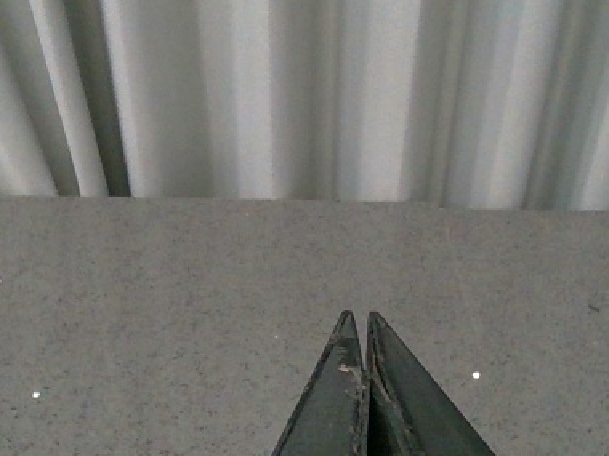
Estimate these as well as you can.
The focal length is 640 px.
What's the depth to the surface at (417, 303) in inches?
21.2 inches.
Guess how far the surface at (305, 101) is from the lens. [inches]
25.5 inches.
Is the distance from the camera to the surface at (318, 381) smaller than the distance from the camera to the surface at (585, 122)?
Yes.
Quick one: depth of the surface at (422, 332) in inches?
20.0 inches.
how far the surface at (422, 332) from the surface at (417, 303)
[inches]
1.4 inches.
